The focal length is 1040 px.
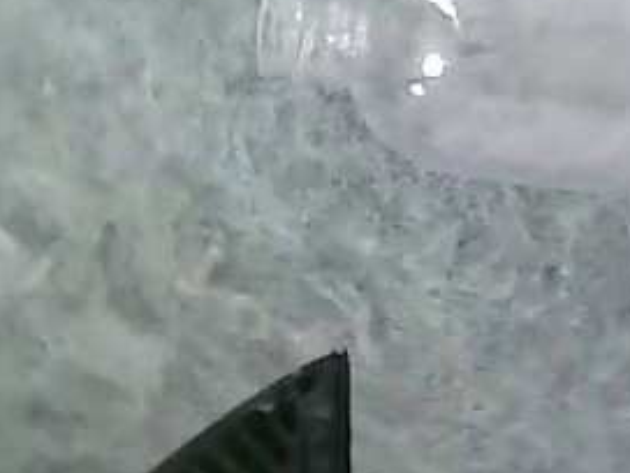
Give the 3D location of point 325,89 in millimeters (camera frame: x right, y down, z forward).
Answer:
(2, -28, 197)

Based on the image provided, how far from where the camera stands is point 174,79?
19.9 centimetres

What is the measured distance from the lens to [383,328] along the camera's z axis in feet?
0.699

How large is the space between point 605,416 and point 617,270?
3.3 centimetres

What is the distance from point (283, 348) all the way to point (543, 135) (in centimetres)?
6.8

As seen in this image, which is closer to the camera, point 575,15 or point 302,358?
point 575,15

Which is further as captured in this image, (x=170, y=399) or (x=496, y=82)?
(x=170, y=399)

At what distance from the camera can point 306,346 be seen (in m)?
0.216

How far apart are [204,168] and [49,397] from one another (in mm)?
60

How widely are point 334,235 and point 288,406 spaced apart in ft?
0.294

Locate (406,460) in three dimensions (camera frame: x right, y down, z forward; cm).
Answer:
(2.0, 4.8, 22.3)

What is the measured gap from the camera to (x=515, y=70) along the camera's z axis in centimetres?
19.2

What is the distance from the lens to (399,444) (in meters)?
0.222

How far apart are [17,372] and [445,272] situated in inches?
3.51

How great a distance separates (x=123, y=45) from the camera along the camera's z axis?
0.647 feet

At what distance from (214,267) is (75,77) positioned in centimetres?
4.4

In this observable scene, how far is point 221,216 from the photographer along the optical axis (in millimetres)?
207

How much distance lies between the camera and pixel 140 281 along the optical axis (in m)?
0.214

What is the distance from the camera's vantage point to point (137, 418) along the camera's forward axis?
225mm

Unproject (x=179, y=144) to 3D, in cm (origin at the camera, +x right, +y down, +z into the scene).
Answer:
(-2.5, -1.7, 20.3)
